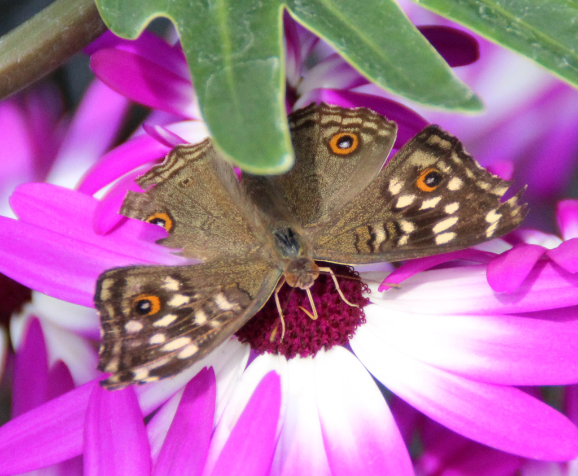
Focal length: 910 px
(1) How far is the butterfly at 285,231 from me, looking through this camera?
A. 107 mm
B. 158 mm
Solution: A
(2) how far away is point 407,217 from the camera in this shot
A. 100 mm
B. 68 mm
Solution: A
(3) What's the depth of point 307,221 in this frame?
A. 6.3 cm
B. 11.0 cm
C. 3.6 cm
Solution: B
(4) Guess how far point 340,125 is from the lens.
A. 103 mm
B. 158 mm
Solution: A
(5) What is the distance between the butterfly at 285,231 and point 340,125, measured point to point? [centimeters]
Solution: 1.4 cm
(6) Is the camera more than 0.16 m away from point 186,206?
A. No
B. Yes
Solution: A
